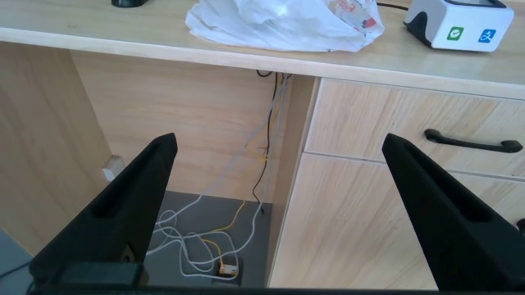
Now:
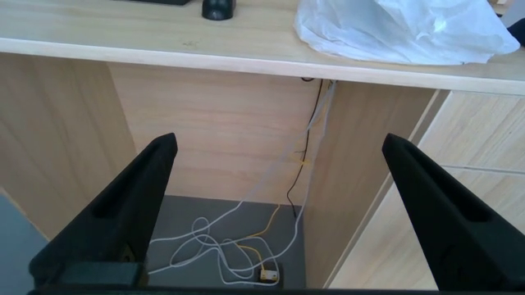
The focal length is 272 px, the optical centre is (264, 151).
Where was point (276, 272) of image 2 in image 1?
[236, 267]
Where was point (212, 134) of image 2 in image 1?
[175, 127]
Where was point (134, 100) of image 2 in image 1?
[98, 91]
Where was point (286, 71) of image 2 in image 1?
[146, 53]
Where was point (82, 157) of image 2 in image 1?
[37, 144]
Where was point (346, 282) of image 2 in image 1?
[286, 276]
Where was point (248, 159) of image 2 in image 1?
[213, 153]
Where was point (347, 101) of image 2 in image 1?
[292, 95]
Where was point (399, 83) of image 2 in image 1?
[262, 68]
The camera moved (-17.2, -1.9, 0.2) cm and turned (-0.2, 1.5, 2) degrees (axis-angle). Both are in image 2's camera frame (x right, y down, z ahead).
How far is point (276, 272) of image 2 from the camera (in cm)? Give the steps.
Match in image 1: (236, 267)
Lens distortion: small
Without the rotation = (236, 267) rotated by (0.2, -1.5, -2) degrees = (233, 267)
Parallax in x = 233 - 276 = -43 px
Pixels from centre = 233 - 264 = -31 px
Depth = (focal length * move right - pixels from centre * move ahead) / parallax = (272 * (-17.2) - (-31) * 0.2) / (-43) = (-4678.4 - (-6.2)) / (-43) = -4672.2 / (-43) = 108.7 cm
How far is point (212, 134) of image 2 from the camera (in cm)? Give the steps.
Match in image 1: (175, 127)
Lens distortion: small
Without the rotation = (175, 127) rotated by (0.2, -1.5, -2) degrees = (166, 129)
Parallax in x = 166 - 212 = -46 px
Pixels from centre = 166 - 264 = -98 px
Depth = (focal length * move right - pixels from centre * move ahead) / parallax = (272 * (-17.2) - (-98) * 0.2) / (-46) = (-4678.4 - (-19.6)) / (-46) = -4658.8 / (-46) = 101.3 cm
